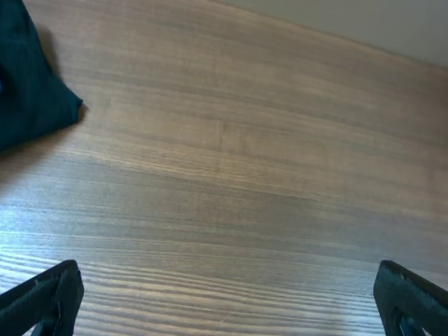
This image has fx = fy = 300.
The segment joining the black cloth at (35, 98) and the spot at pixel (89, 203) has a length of 13.5 centimeters.
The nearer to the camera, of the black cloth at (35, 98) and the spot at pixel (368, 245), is the black cloth at (35, 98).
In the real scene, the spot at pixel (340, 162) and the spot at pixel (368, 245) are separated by 13.2 centimeters, point to point.
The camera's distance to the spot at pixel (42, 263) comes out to 31.8 centimeters.
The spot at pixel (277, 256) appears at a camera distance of 38.4 centimeters.
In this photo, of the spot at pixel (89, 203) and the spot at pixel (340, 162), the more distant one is the spot at pixel (340, 162).
